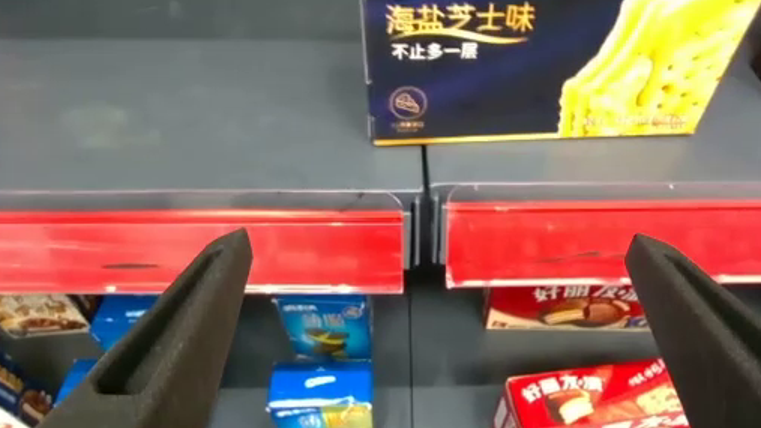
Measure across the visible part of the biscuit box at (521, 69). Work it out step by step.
Real size ≈ 15.5 cm
Edge pixels: (366, 69), (725, 69)
Size in the image = 725 - 366 = 359 px
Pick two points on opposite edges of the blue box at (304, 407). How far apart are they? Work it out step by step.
Real size ≈ 9.6 cm
Edge pixels: (267, 408), (371, 406)
Size in the image = √((371 - 267)² + (408 - 406)²) = 104 px
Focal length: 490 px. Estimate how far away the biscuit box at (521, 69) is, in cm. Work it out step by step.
Distance from the camera = focal length × real size / size in the image = 490 × 15.5 / 359 = 21.2 cm
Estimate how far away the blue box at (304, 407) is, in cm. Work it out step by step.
Distance from the camera = focal length × real size / size in the image = 490 × 9.6 / 104 = 45.2 cm
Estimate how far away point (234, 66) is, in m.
0.290
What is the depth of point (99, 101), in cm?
26.8
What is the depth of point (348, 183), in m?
0.220
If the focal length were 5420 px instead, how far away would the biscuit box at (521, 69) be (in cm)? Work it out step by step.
Distance from the camera = focal length × real size / size in the image = 5420 × 15.5 / 359 = 234.0 cm
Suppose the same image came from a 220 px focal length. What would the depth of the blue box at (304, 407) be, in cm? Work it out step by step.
Distance from the camera = focal length × real size / size in the image = 220 × 9.6 / 104 = 20.3 cm
